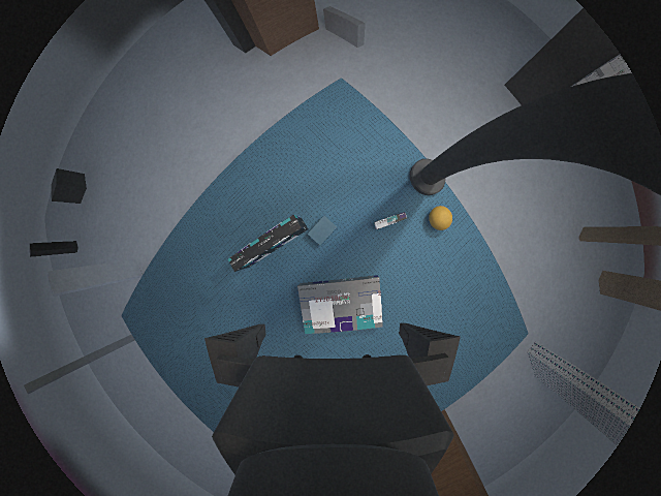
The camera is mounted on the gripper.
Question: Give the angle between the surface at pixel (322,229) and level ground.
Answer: 0°

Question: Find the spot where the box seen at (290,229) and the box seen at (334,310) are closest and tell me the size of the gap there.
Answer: 98 mm

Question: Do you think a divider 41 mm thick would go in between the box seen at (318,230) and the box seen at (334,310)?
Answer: yes

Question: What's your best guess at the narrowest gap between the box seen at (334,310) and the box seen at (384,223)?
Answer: 106 mm

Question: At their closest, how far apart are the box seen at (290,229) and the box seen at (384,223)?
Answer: 151 mm

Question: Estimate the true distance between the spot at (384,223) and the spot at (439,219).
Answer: 124 mm

